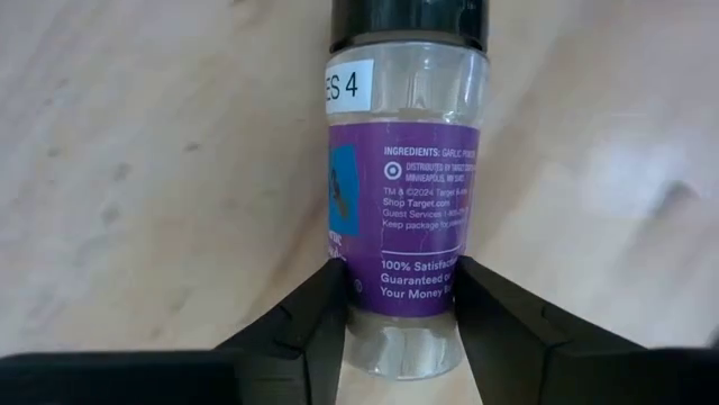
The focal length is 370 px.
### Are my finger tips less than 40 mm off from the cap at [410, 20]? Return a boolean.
False

